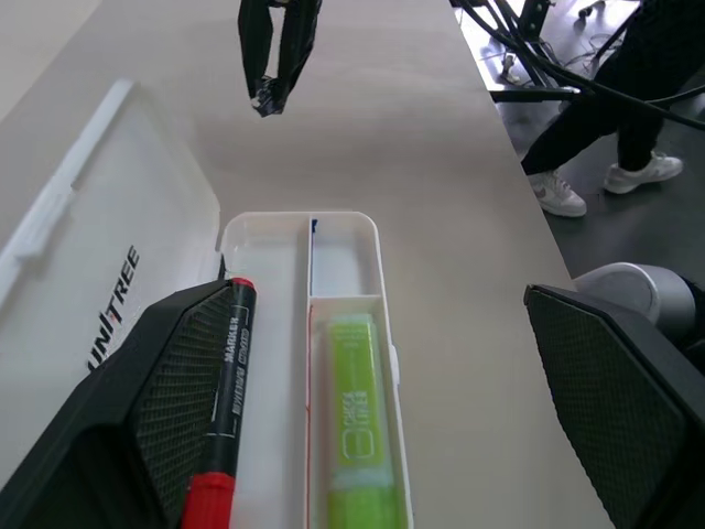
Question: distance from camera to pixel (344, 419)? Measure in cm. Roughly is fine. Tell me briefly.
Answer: Looking through the camera, pixel (344, 419) is about 17 centimetres away.

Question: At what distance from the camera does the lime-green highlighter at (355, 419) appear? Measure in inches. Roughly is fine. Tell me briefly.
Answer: The lime-green highlighter at (355, 419) lies at roughly 7 inches from the camera.

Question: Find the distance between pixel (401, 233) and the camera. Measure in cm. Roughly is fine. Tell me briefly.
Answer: Pixel (401, 233) appears at a camera distance of 25 centimetres.

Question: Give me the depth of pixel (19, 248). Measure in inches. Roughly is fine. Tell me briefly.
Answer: Along the camera's viewing axis, pixel (19, 248) is 4 inches out.

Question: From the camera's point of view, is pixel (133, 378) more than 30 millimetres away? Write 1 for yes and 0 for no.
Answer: 1

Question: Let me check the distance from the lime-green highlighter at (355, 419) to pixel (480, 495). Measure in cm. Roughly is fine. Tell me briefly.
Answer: The distance from the lime-green highlighter at (355, 419) to pixel (480, 495) is 6 centimetres.

